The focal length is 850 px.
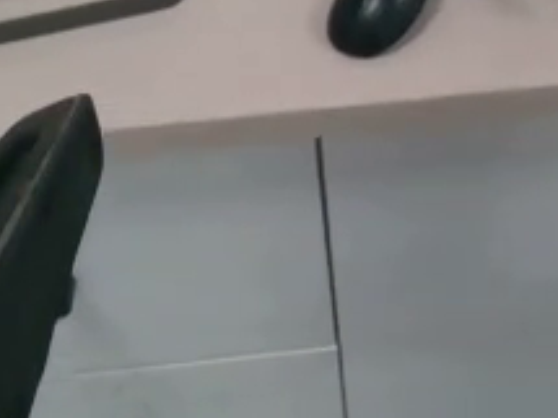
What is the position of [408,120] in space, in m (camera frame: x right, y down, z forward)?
(0.054, -0.037, 0.351)

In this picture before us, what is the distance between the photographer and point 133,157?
365mm

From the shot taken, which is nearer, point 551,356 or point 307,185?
point 307,185

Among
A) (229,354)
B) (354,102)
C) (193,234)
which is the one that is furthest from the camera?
(229,354)

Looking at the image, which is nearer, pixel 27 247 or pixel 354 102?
pixel 27 247

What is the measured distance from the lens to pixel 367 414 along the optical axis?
0.644 meters

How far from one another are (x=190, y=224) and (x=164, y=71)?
88mm

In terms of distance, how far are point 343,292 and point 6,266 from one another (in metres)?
0.402

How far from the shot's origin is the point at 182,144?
1.172ft

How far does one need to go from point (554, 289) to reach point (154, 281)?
23.5 cm

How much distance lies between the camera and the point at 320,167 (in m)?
0.394

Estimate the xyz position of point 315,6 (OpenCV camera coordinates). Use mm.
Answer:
(17, -92, 383)

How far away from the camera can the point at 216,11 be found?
38.6 cm

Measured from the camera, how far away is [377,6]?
0.349m

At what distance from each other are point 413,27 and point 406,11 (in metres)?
0.017

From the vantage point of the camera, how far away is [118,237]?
0.431m

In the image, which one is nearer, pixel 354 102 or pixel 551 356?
pixel 354 102

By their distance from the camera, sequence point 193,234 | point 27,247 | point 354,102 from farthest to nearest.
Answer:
point 193,234, point 354,102, point 27,247

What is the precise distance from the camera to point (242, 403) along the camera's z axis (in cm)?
61.5

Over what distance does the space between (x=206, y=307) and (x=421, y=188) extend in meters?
0.156

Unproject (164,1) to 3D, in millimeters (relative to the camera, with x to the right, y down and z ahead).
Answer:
(-51, -95, 389)

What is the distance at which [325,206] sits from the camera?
42.1 cm

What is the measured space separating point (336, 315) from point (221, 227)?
12.3cm
